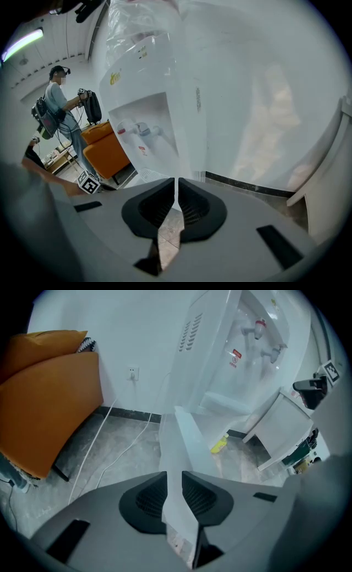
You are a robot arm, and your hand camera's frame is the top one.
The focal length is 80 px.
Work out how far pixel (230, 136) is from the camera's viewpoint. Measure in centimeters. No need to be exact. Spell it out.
Forty-one centimetres
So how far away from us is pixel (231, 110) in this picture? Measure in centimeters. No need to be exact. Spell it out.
Thirty-five centimetres
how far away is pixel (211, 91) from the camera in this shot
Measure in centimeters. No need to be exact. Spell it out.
Thirty-six centimetres
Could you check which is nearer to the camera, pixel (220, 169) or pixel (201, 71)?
Pixel (201, 71)
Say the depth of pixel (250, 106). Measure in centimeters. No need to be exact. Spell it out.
Twenty-nine centimetres
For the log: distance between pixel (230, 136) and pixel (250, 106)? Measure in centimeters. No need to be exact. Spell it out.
Eighteen centimetres
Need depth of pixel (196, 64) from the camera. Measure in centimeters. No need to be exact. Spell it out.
Thirty-two centimetres
